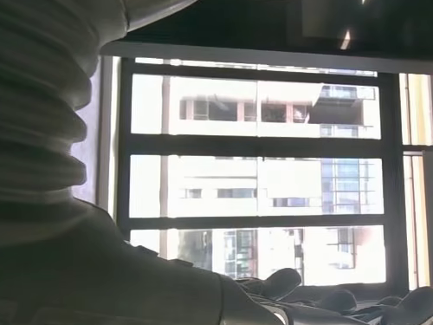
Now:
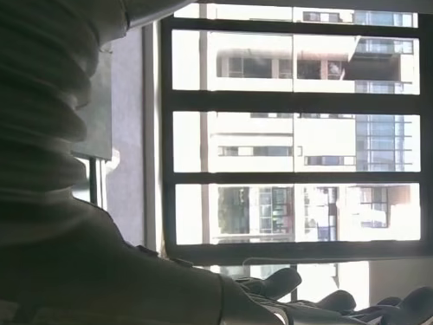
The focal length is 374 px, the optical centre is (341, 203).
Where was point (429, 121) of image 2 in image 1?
[391, 164]
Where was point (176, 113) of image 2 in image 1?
[134, 157]
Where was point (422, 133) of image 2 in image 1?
[384, 175]
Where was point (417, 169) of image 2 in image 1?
[381, 211]
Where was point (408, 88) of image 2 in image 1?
[370, 132]
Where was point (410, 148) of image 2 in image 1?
[373, 189]
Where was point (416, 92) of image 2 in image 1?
[378, 136]
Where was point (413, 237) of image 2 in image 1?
[379, 280]
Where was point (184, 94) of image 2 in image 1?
[144, 138]
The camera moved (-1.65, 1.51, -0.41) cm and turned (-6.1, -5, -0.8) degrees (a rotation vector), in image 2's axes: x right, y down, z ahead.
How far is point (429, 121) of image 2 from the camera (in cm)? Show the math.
In image 1: (391, 164)
Lens distortion: small
Corrected for the turn = (391, 164) rotated by (6.1, 5, 0.8) degrees = (427, 123)
Shift in x = 427 - 429 = -2 px, too small to triangulate
Estimated depth ≈ 261.6 cm
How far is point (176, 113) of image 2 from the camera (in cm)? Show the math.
In image 1: (134, 157)
Lens distortion: small
Corrected for the turn = (134, 157) rotated by (6.1, 5, 0.8) degrees = (172, 116)
Shift in x = 172 - 176 = -4 px, too small to triangulate
Estimated depth ≈ 247.6 cm
